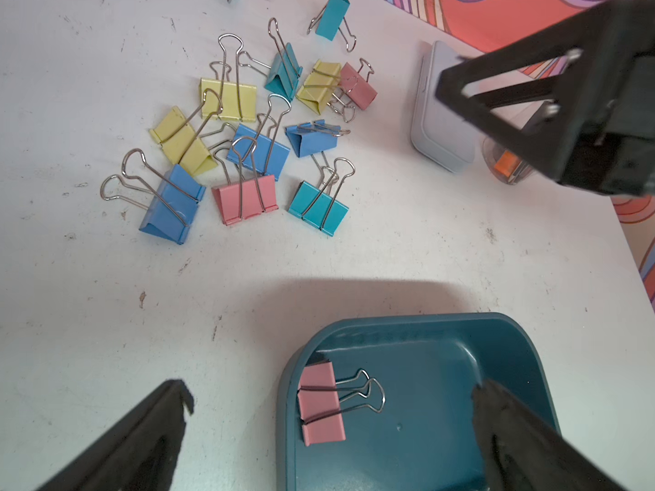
> Is the blue clip at x=159, y=224's pixel x-coordinate less than half the image width?
yes
> At a constant speed, which of the blue clip at x=159, y=224 or the yellow clip at x=314, y=92 would the camera reach sooner if heading straight for it?
the blue clip
> If I'm facing the camera, should I look to my left or right of the blue clip at x=159, y=224 to find the pink binder clip at x=321, y=410?
left
> Were both items moved onto the same ray from the camera without changing their distances, which would be the occluded one, the yellow clip at x=314, y=92 or the blue clip at x=159, y=224?
the yellow clip
